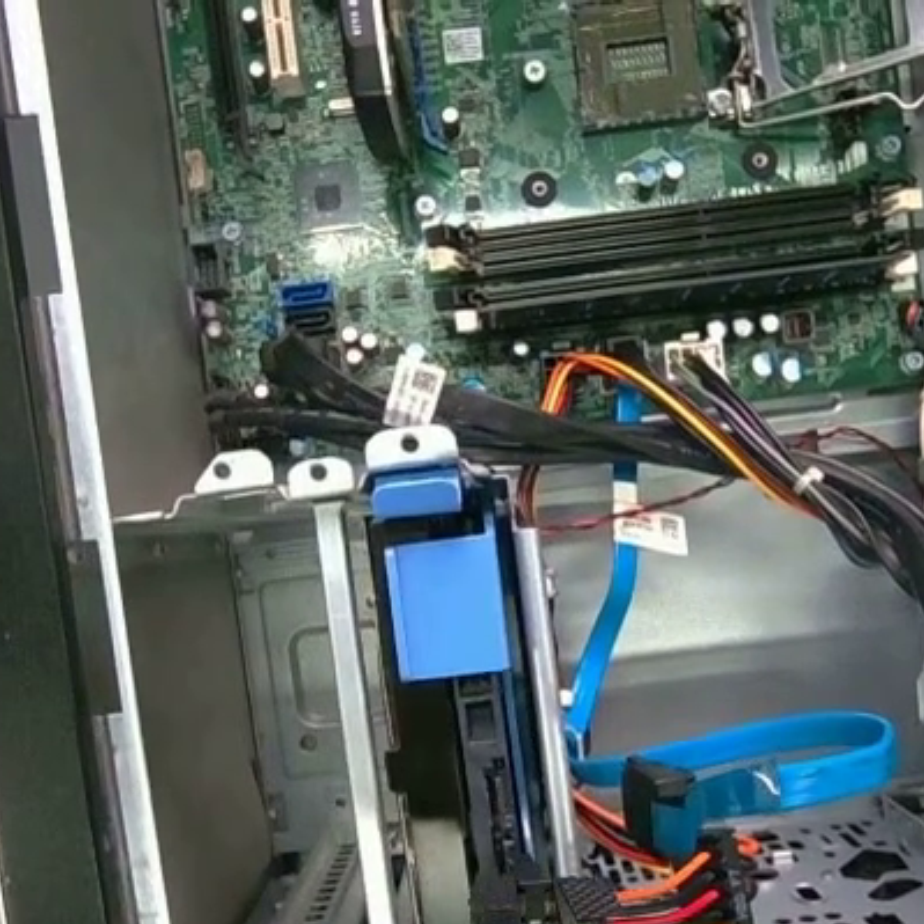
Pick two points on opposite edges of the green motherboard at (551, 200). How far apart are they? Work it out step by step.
Physical span ~ 23.2 cm
Edge pixels: (188, 200), (888, 200)
Span in the image = 888 - 188 = 700 px
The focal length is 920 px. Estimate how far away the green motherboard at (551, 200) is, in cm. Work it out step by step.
Distance = focal length * physical span / span in the image = 920 * 23.2 / 700 = 30.5 cm
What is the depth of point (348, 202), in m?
0.312
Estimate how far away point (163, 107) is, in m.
0.307
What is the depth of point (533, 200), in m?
0.310
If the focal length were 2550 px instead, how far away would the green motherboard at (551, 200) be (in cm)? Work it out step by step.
Distance = focal length * physical span / span in the image = 2550 * 23.2 / 700 = 84.5 cm
